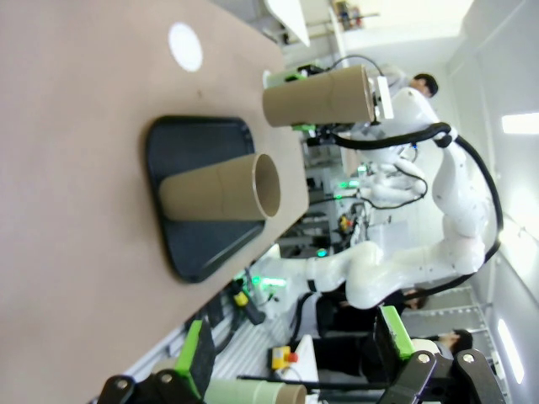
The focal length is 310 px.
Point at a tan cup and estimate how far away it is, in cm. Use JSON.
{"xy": [319, 95], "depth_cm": 41.1}
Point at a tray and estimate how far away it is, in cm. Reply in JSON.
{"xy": [181, 139], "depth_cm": 47.6}
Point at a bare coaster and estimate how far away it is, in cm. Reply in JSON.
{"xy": [185, 47], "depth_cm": 49.6}
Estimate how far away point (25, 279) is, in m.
0.225
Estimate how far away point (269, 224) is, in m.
0.768
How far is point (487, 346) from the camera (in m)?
3.030
